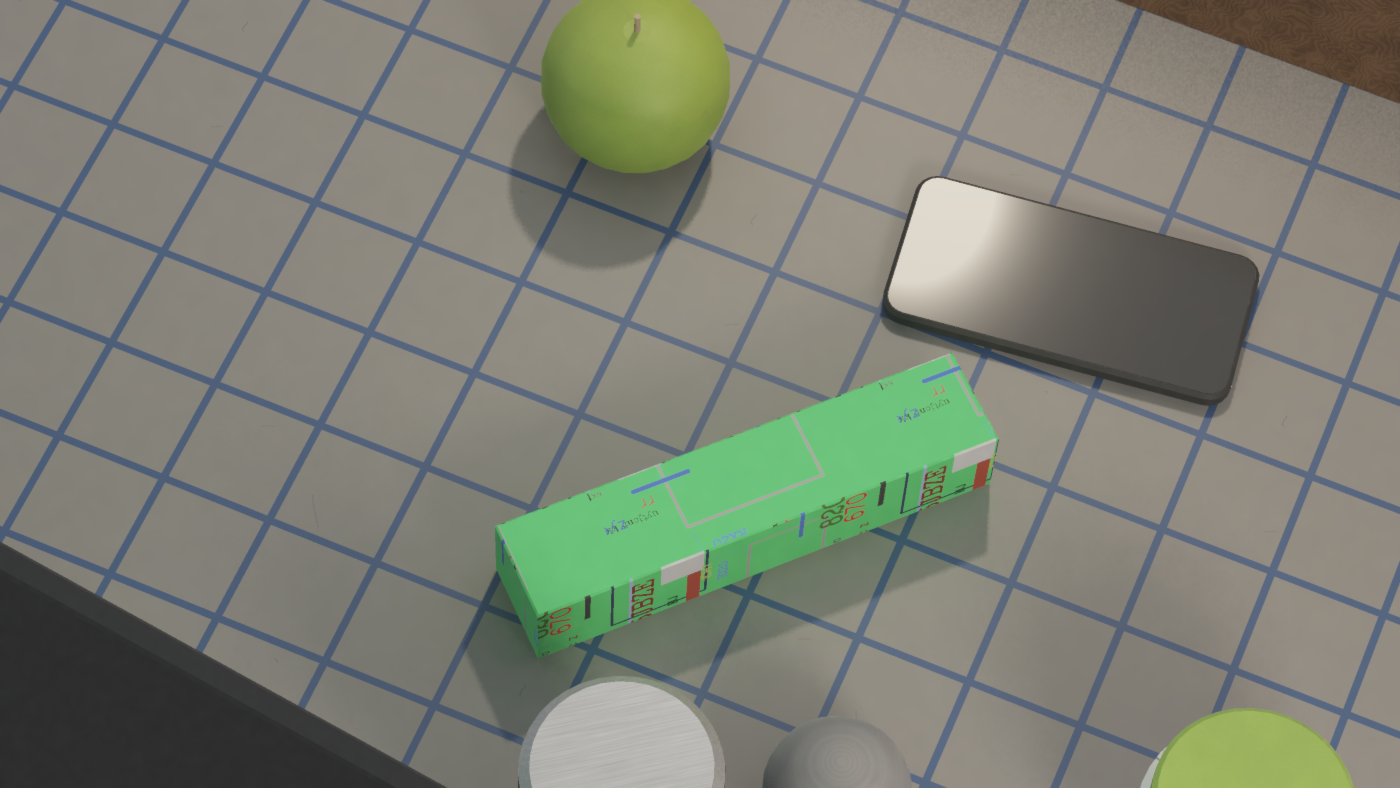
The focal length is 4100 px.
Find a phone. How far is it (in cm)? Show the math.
Position in the image: (1071, 290)
Opposite edges: (899, 244), (1243, 335)
Size in pixels = sqrt((1243 - 899)**2 + (335 - 244)**2) = 356 px
True size ~ 14.5 cm
Distance = focal length * true size / size in pixels = 4100 * 14.5 / 356 = 167.0 cm
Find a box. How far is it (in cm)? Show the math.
Position in the image: (744, 504)
Opposite edges: (509, 595), (983, 411)
Size in pixels = sqrt((983 - 509)**2 + (595 - 411)**2) = 508 px
True size ~ 20.0 cm
Distance = focal length * true size / size in pixels = 4100 * 20.0 / 508 = 161.4 cm
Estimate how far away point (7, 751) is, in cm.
120.9
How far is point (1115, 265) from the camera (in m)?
1.68
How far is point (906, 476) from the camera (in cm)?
160.2
